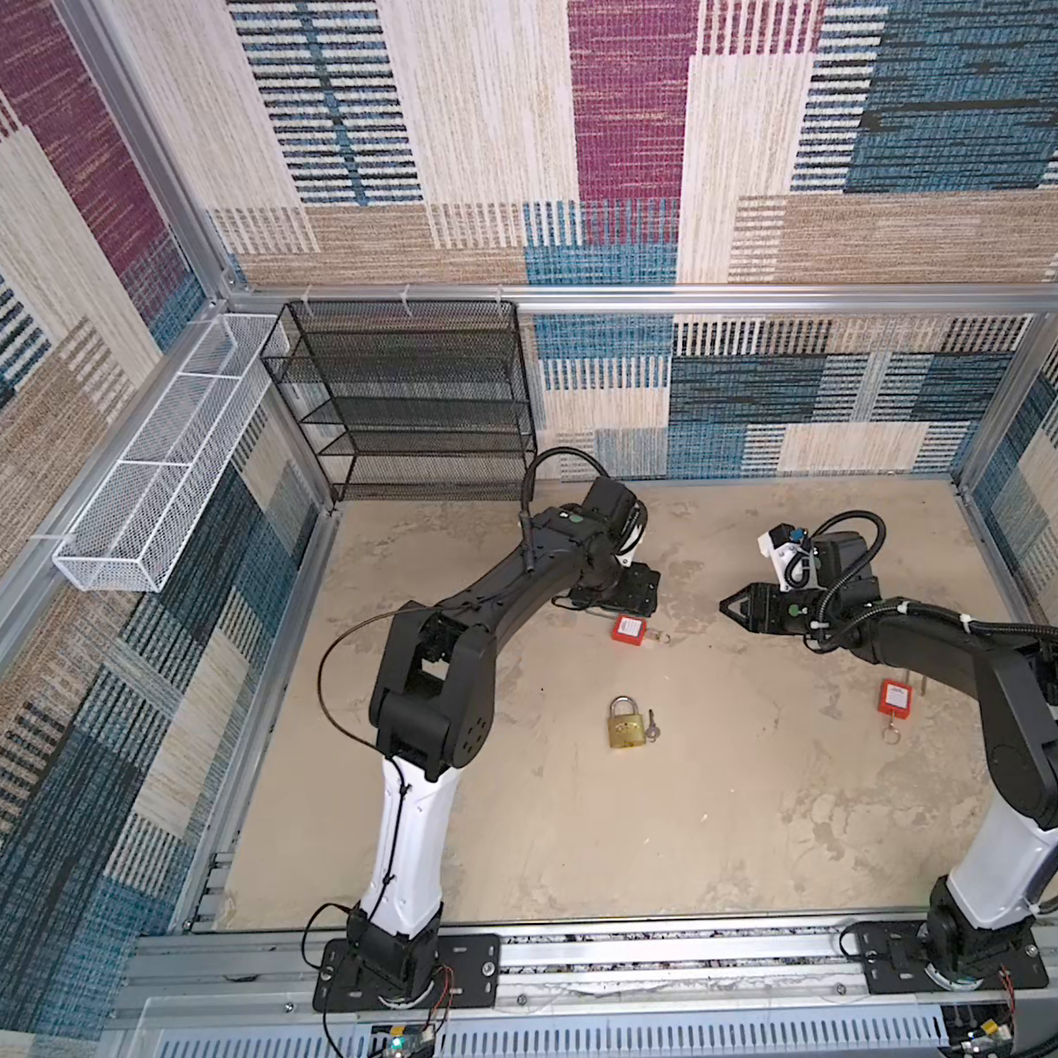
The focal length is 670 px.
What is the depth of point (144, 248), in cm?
81.6
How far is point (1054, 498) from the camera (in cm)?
104.4
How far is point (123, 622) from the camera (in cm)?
76.3
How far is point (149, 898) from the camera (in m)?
0.785
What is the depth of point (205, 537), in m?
0.913
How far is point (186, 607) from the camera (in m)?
0.865
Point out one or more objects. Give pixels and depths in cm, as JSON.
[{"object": "brass padlock", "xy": [625, 731], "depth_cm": 91.4}, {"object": "black wire mesh shelf rack", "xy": [397, 399], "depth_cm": 112.7}]
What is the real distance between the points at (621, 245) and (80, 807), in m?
0.922
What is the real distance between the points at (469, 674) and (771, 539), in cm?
50.2
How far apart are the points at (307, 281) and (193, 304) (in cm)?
15.0
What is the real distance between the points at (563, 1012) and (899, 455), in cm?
104.1
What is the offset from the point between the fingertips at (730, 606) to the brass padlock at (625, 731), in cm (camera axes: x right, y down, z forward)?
-15.1, 16.7, -4.9
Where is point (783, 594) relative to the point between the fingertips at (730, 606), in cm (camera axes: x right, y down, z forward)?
5.5, -2.2, -8.9
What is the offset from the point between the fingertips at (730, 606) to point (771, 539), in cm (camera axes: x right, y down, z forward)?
4.8, -9.6, -5.3
